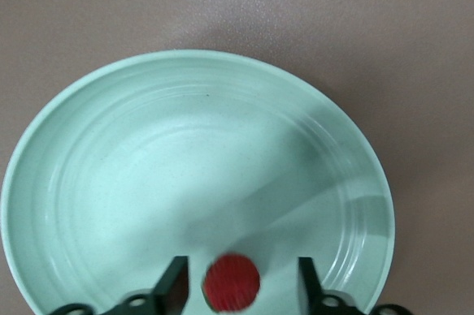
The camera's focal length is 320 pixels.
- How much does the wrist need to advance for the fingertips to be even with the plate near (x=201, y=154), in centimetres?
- 0.7 centimetres
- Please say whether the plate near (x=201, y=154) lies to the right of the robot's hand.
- nope
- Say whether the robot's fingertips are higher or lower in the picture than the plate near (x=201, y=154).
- lower
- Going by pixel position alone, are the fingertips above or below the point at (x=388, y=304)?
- above
